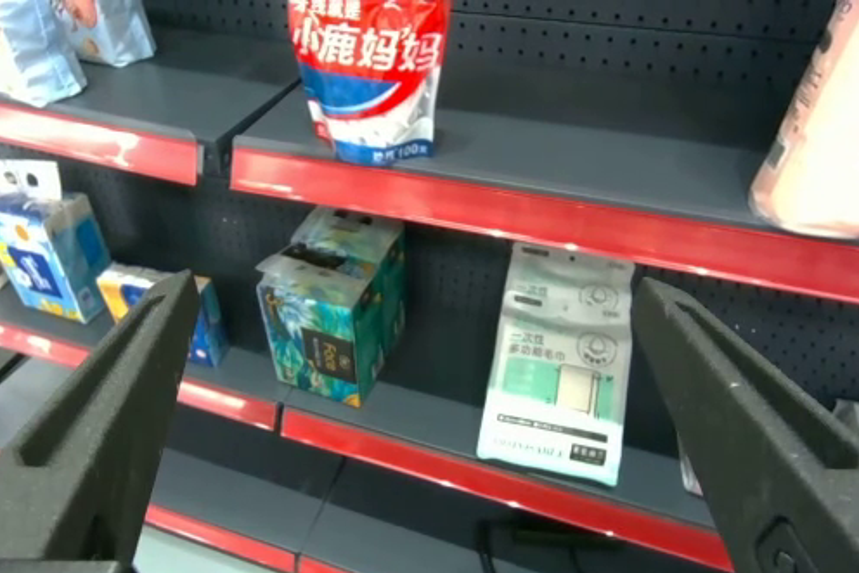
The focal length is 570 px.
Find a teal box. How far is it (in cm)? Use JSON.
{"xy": [44, 232], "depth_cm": 76.7}
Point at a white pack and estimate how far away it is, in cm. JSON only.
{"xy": [553, 418], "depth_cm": 69.5}
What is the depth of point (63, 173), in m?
0.917
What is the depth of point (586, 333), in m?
0.725
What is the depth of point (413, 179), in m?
0.484
